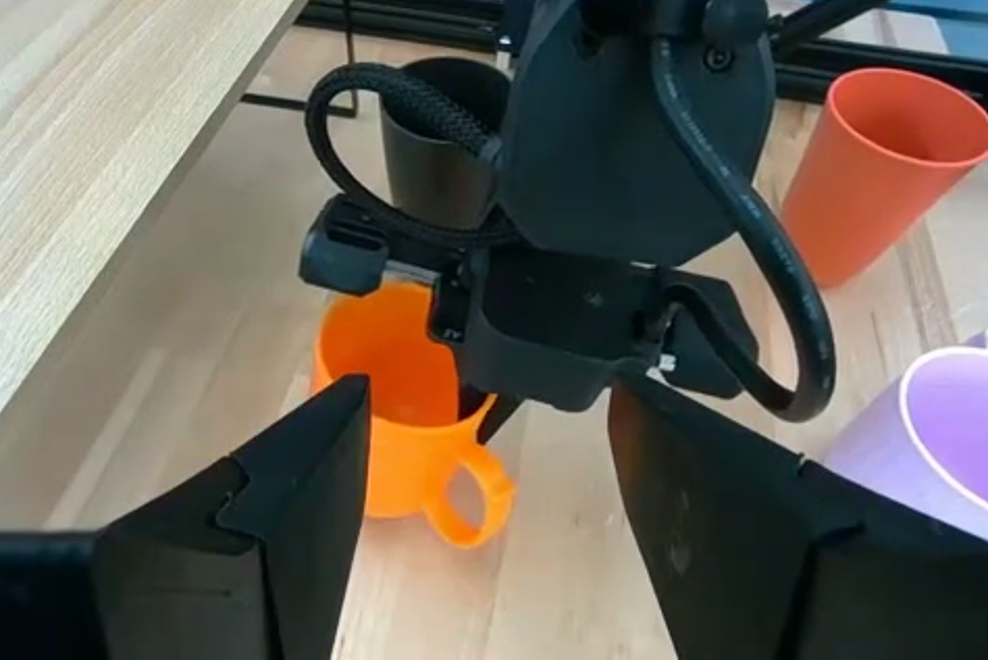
Question: If I put my fingers on the right side of the black cup at pixel column 442, row 182, from the camera's view, are they between the black cup at pixel column 442, row 182 and the lilac mug at pixel column 964, row 444?
Answer: yes

Question: Packing a shelf left to right in the order shown in the photo, does the lilac mug at pixel column 964, row 444 go in before or after the handle at pixel column 464, row 534?
Answer: after

